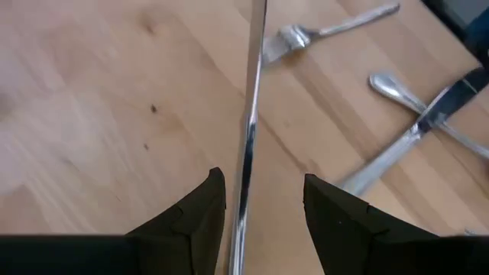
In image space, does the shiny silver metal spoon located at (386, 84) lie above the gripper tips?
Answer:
Yes.
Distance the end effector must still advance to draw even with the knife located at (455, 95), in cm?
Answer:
Approx. 11.5 centimetres.
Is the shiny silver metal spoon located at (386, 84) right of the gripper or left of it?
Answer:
Right.
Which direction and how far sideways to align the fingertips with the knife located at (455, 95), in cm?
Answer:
16.8 centimetres to the right.
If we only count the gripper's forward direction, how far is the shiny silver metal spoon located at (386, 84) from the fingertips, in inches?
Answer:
Approx. 4.5 inches.
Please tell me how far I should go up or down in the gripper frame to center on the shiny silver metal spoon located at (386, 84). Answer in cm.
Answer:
2.9 centimetres up.
